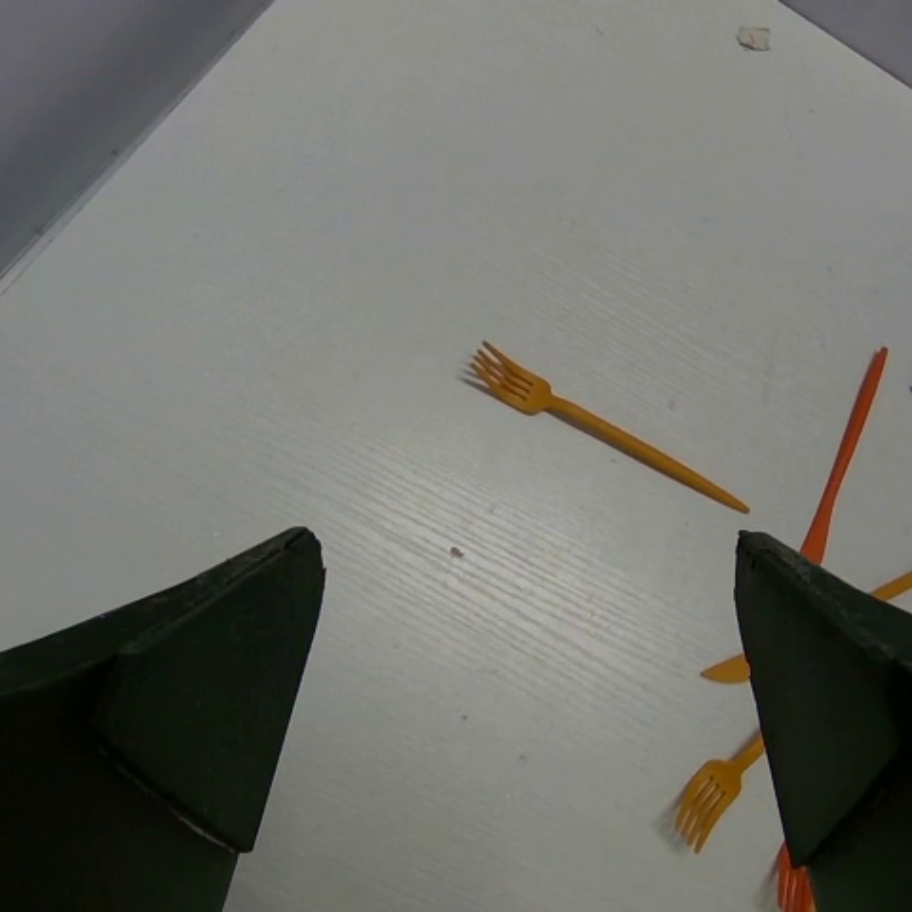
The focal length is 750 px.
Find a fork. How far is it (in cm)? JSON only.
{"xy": [715, 783], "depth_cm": 37.6}
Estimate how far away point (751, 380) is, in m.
0.454
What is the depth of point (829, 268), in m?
0.497
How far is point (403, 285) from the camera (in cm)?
41.1
